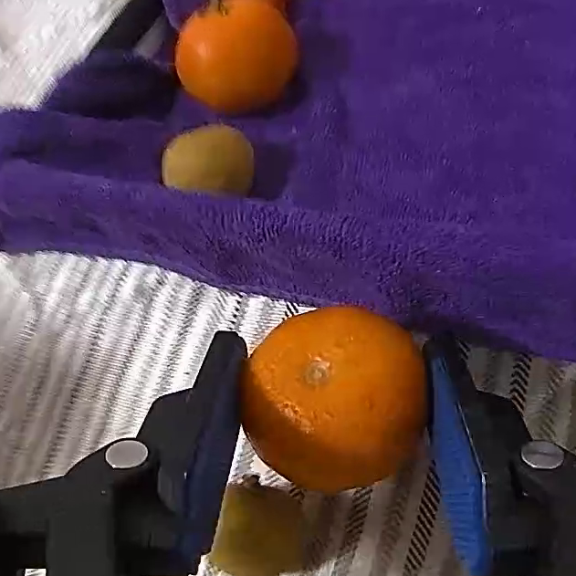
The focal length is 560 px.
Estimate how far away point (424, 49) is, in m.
0.190
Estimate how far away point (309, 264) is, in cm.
12.8
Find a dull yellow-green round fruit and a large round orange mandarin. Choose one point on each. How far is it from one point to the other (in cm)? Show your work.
Dull yellow-green round fruit: pixel (207, 160), depth ≈ 15.6 cm
Large round orange mandarin: pixel (335, 397), depth ≈ 9.9 cm
Difference across the image ≈ 6.0 cm
Depth difference = 15.6 − 9.9 = 5.7 cm
Distance = √(difference across the image² + depth difference²) = √(6.0² + 5.7²) = 8.3 cm
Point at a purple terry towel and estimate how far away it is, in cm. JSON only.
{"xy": [507, 96], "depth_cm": 16.9}
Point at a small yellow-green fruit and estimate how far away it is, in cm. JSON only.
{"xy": [257, 539], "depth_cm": 10.0}
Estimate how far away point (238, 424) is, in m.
0.100
